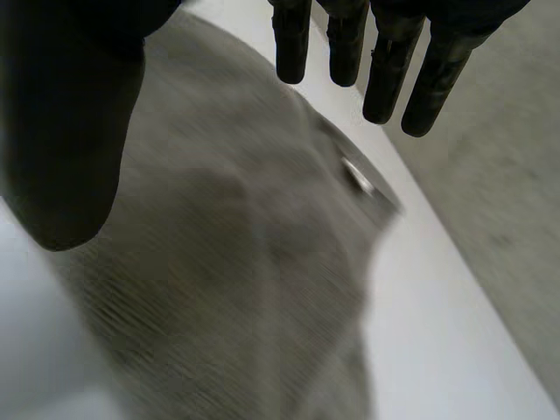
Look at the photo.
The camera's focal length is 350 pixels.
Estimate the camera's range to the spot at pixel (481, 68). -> Roughly 61.6cm.
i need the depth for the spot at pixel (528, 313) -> Roughly 57.2cm.
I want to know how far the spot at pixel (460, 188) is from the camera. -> Roughly 63.9cm.
